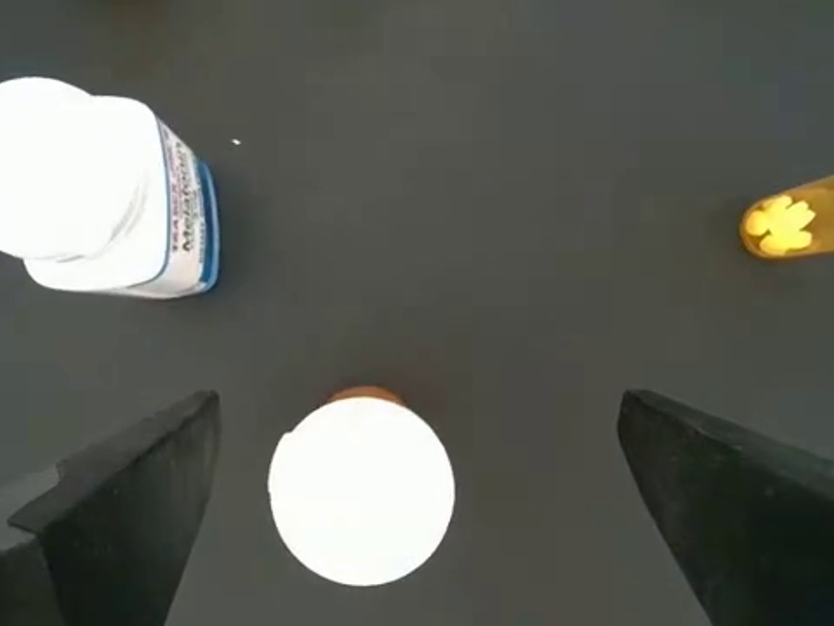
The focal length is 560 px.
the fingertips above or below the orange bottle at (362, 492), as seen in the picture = above
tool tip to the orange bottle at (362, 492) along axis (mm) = 15
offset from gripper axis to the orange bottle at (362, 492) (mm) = left: 11, then down: 30
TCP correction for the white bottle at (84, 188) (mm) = left: 69, then up: 41
